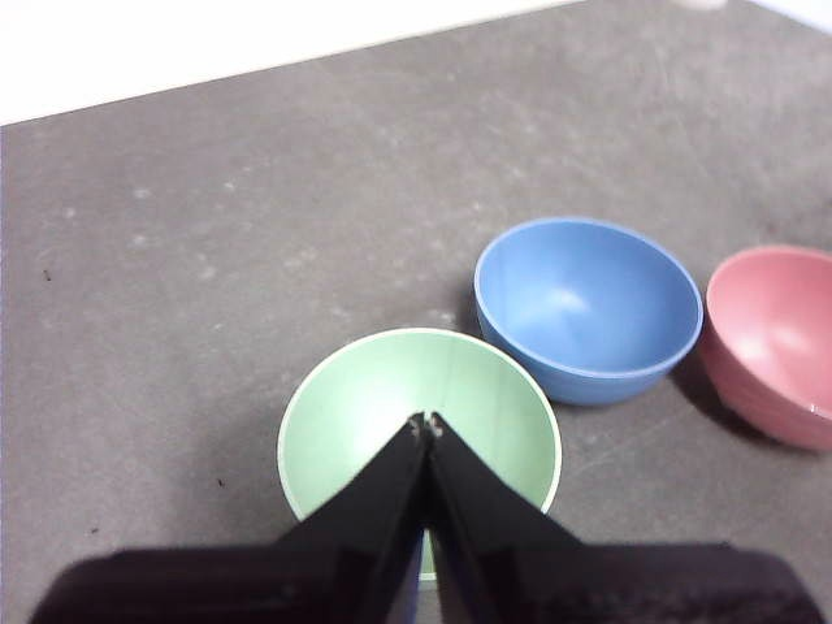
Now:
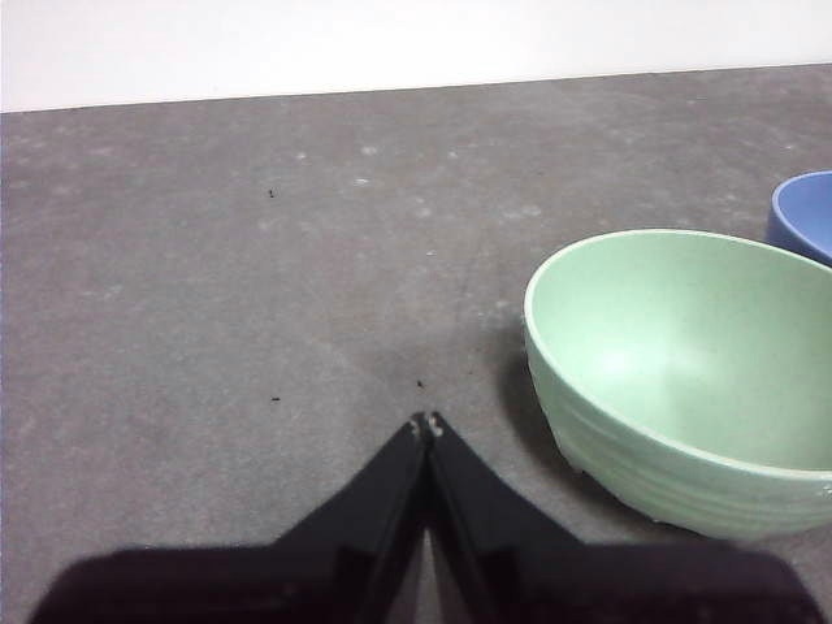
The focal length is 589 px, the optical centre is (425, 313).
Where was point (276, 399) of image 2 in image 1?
[98, 531]
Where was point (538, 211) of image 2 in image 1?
[315, 252]
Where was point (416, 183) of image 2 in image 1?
[196, 235]
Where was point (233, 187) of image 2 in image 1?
[4, 276]
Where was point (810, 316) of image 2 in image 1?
[497, 386]
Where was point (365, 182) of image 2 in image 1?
[144, 242]
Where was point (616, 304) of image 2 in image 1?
[366, 391]
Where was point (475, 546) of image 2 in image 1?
on the gripper
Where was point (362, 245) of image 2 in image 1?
[151, 329]
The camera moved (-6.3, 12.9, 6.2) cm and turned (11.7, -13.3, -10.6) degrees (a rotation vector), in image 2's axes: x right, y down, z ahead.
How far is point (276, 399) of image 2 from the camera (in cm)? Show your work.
In image 1: (98, 531)
Lens distortion: small
With the camera's turn undone = (98, 531) rotated by (-11.7, 13.3, 10.6) degrees = (196, 595)
Parallax in y = 595 - 399 = 196 px
Pixels from centre = 595 - 313 = 282 px
Depth = (focal length * move down - pixels from centre * move ahead) / parallax = (589 * 12.9 - 282 * 6.2) / 196 = (7598.1 - 1748.4) / 196 = 5849.7 / 196 = 29.8 cm
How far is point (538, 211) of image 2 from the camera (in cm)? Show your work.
In image 1: (315, 252)
Lens distortion: small
With the camera's turn undone = (315, 252) rotated by (-11.7, 13.3, 10.6) degrees = (455, 366)
Parallax in y = 366 - 211 = 155 px
Pixels from centre = 366 - 313 = 53 px
Depth = (focal length * move down - pixels from centre * move ahead) / parallax = (589 * 12.9 - 53 * 6.2) / 155 = (7598.1 - 328.6) / 155 = 7269.5 / 155 = 46.9 cm
